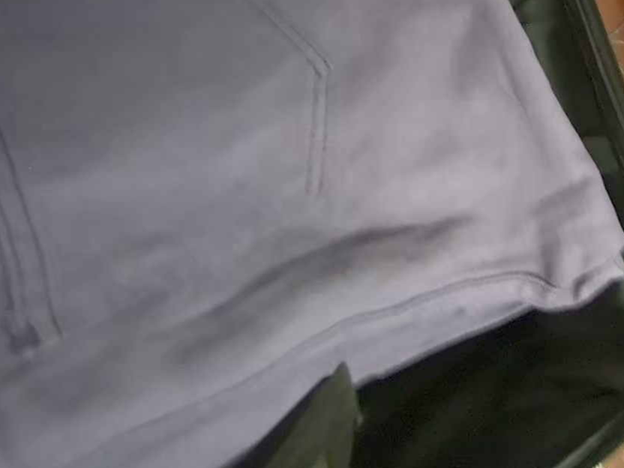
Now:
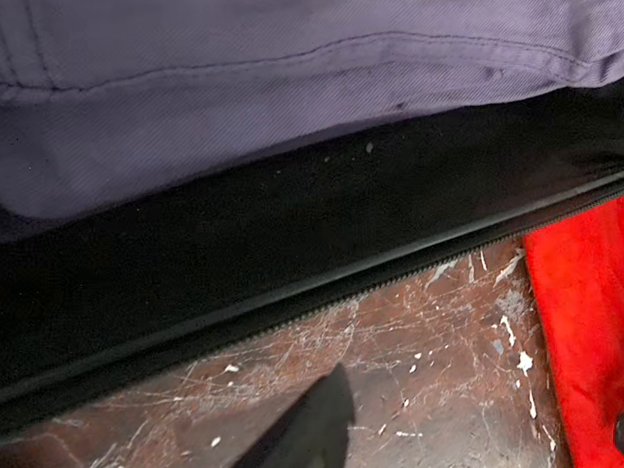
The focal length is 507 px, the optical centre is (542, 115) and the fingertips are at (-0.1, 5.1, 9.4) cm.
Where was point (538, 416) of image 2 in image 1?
out of view
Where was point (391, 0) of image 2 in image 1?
[351, 286]
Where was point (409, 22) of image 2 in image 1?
[369, 301]
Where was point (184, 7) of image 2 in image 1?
[137, 367]
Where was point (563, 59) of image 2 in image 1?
[535, 285]
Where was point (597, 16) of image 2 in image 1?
[566, 235]
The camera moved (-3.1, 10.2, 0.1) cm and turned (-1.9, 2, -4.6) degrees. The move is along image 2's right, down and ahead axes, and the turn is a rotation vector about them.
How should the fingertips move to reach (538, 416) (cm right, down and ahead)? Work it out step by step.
In image 1: out of view, so can't triangulate
Estimated depth ≈ 29.2 cm
Right of the camera ≈ -0.2 cm
Down from the camera ≈ 16.2 cm
Offset = (right, down, depth) - fingertips = (-0.2, 16.2, 29.2) - (-0.1, 5.1, 9.4) = (-0.1, 11.1, 19.8) cm
Between the fingers? no
